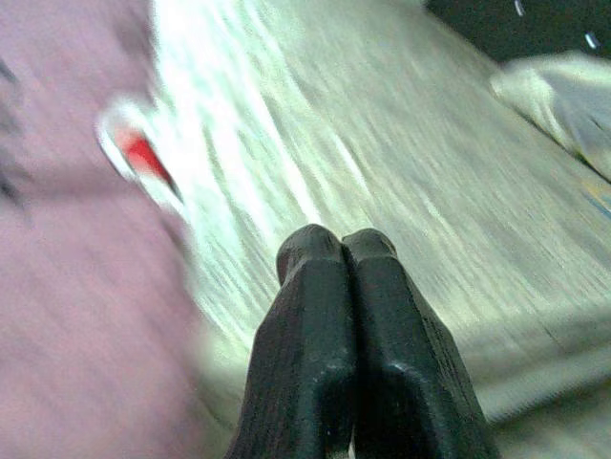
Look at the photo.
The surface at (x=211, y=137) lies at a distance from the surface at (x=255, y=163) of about 2 in.
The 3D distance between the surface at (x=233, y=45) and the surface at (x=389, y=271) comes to 20 in.
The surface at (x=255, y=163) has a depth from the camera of 13 in.
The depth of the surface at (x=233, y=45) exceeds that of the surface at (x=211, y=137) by 7 in.
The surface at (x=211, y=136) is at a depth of 13 in.
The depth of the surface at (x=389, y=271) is 3 in.
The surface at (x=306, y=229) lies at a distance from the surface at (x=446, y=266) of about 10 in.
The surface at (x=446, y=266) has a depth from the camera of 13 in.
